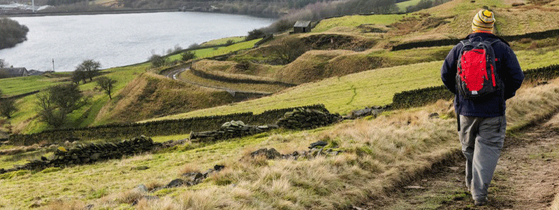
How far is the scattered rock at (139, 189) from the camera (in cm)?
963.3
